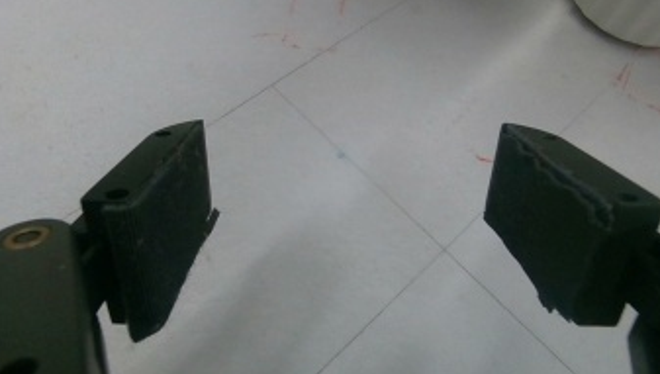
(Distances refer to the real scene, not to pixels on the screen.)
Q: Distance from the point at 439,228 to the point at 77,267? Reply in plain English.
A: Straight line: 11.5 cm.
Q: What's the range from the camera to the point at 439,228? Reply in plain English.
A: That's 15.1 cm.
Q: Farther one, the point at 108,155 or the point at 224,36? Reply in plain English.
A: The point at 224,36, it's more distant.
